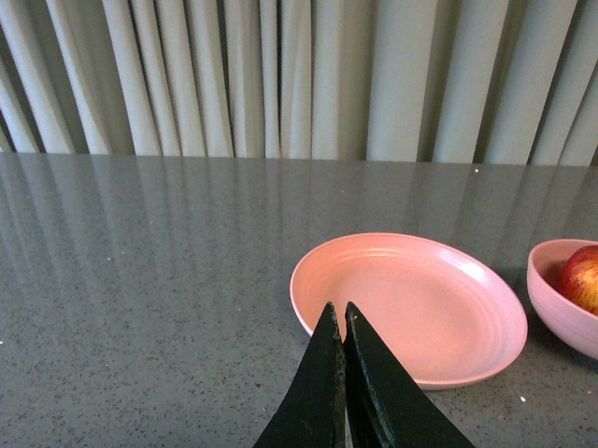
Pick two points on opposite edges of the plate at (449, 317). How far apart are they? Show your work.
Physical size ≈ 19.3 cm
Edges: (306, 254), (516, 355)
Size in pixels = sqrt((516 - 306)^2 + (355 - 254)^2) = 233 px
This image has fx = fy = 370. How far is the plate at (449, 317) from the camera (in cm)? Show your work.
Distance = focal length * physical size / size in pixels = 370 * 19.3 / 233 = 30.6 cm
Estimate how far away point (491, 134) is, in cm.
71.3
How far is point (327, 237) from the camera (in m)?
0.46
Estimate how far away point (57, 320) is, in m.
0.32
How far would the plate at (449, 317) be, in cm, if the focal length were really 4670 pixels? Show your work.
Distance = focal length * physical size / size in pixels = 4670 * 19.3 / 233 = 386.8 cm
